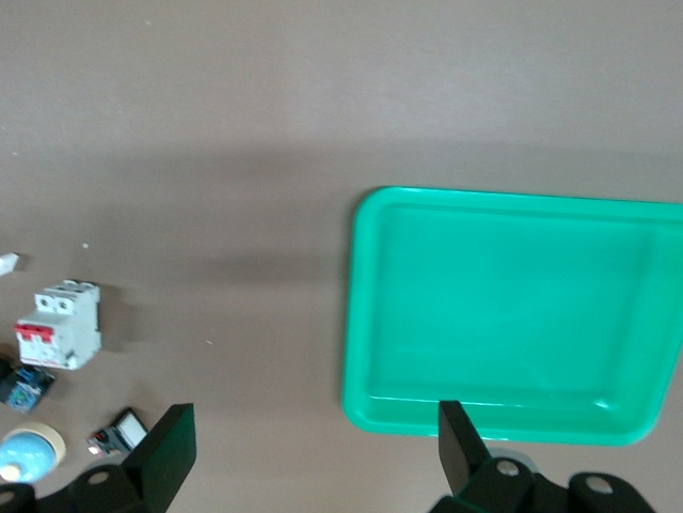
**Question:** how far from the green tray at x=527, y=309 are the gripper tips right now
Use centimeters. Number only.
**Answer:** 33.1

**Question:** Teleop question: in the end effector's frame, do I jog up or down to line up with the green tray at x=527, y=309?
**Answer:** down

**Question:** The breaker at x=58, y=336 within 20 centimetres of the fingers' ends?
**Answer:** No.

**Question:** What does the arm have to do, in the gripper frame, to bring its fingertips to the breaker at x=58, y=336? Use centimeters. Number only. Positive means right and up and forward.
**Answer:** [-24.9, -3.6, 21.0]

